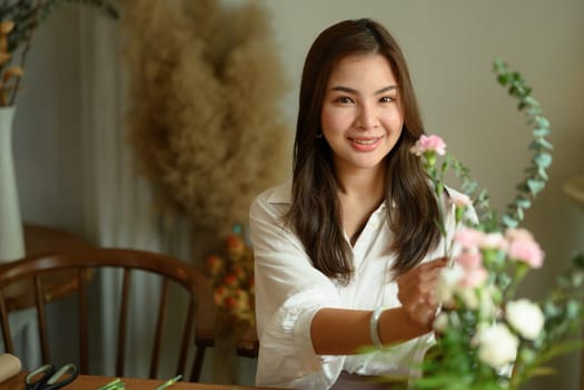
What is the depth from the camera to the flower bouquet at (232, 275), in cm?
222.5
